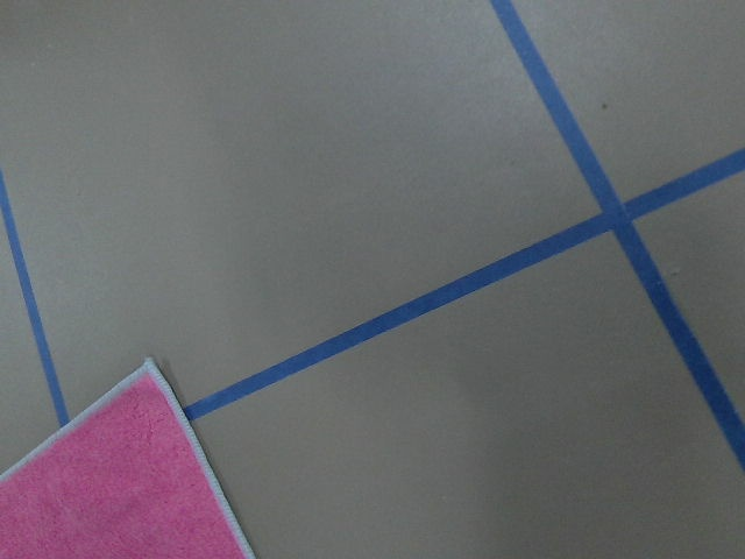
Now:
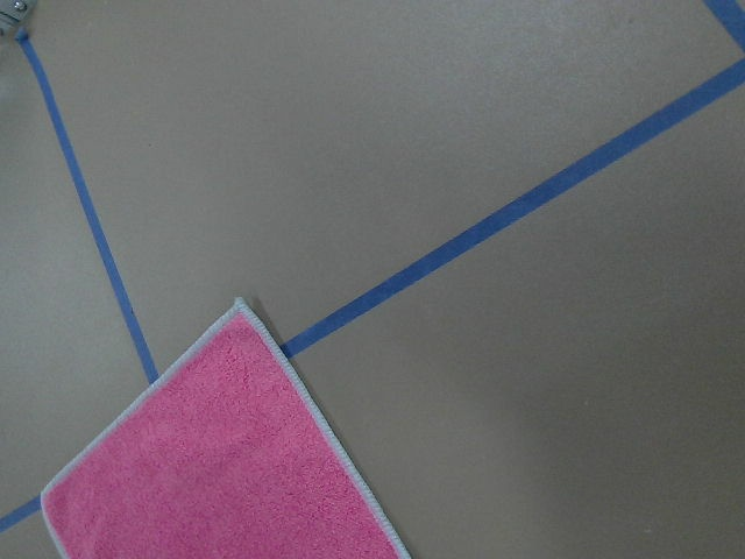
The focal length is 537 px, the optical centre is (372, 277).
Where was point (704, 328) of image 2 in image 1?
[544, 446]
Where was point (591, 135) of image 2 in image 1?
[471, 259]
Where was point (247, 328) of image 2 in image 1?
[154, 389]
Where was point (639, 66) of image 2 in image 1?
[517, 204]
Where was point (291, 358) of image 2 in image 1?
[193, 421]
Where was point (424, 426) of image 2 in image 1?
[305, 500]
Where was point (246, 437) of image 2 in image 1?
[145, 490]
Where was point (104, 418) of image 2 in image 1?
[14, 453]
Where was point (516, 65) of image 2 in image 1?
[415, 183]
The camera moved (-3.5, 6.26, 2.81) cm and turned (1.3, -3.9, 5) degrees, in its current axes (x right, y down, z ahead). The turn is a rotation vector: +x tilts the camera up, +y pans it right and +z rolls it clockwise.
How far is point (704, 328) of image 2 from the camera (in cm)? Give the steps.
Match in image 1: (544, 446)
Lens distortion: small
Corrected for the turn = (544, 446) rotated by (-1.3, 3.9, -5) degrees = (602, 446)
Shift in y = 446 − 328 = 118 px
Pixels from centre = 446 − 277 = 169 px
Depth = (focal length × move down − pixels from centre × move ahead) / shift = (537 × 6.26 − 169 × 2.81) / 118 = (3361.62 − 474.89) / 118 = 2886.73 / 118 = 24.5 cm
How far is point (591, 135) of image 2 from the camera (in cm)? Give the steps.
Match in image 1: (471, 259)
Lens distortion: small
Corrected for the turn = (471, 259) rotated by (-1.3, 3.9, -5) degrees = (508, 261)
Shift in y = 261 − 135 = 126 px
Pixels from centre = 261 − 277 = -16 px
Depth = (focal length × move down − pixels from centre × move ahead) / shift = (537 × 6.26 − (-16) × 2.81) / 126 = (3361.62 − (-44.96)) / 126 = 3406.58 / 126 = 27.0 cm
